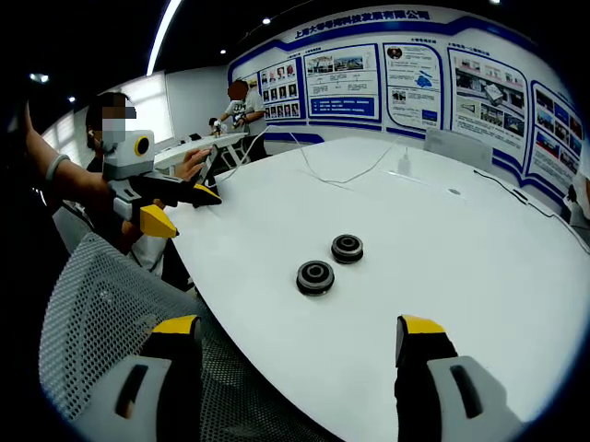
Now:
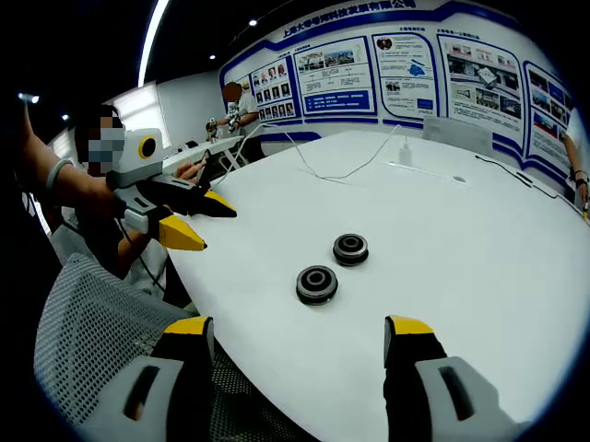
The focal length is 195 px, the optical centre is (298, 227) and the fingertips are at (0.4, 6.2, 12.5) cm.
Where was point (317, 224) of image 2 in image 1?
[317, 223]
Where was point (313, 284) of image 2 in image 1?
[313, 276]
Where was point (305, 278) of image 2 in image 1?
[305, 271]
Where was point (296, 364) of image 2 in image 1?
[294, 348]
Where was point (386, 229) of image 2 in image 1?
[382, 233]
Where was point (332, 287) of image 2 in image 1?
[329, 281]
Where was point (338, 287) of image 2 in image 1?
[335, 281]
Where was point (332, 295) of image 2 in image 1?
[329, 287]
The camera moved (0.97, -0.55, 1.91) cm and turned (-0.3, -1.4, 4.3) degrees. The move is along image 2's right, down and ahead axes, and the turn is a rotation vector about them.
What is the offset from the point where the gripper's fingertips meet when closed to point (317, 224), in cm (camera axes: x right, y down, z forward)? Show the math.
Same point in image 1: (317, 223)
Lens distortion: small
Corrected for the turn = (317, 223) rotated by (0.3, 1.4, -4.3) degrees = (321, 220)
Disparity in x = 321 − 317 = 4 px, too small to triangulate
Depth ≈ 31.0 cm
Right of the camera = (x − centre x) × depth ÷ focal length = (317 − 298) × 31.0 ÷ 195 = 3.0 cm
Down from the camera = (y − centre y) × depth ÷ focal length = (224 − 227) × 31.0 ÷ 195 = -0.5 cm
From the fingertips = (right, down, depth) − fingertips = (3.0, -0.5, 31.0) − (0.4, 6.2, 12.5) = (2.6, -6.7, 18.5) cm
Between the fingers? no
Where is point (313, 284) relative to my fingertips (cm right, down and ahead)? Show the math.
Same point in image 1: (313, 276)
Lens distortion: small
Corrected for the turn = (313, 276) rotated by (0.3, 1.4, -4.3) degrees = (321, 274)
Disparity in y = 274 − 284 = -10 px
Pixels from centre = 274 − 227 = 47 px
Depth = (focal length × move down − pixels from centre × move ahead) ÷ disparity = (195 × (-0.55) − 47 × 1.91) ÷ (-10) = (-107.25 − 89.77) ÷ (-10) = -197.02 ÷ (-10) = 19.7 cm
Right of the camera ≈ 1.6 cm
Down from the camera ≈ 5.9 cm
From the fingertips = (right, down, depth) − fingertips = (1.6, 5.9, 19.7) − (0.4, 6.2, 12.5) = (1.2, -0.3, 7.2) cm
Between the fingers? no
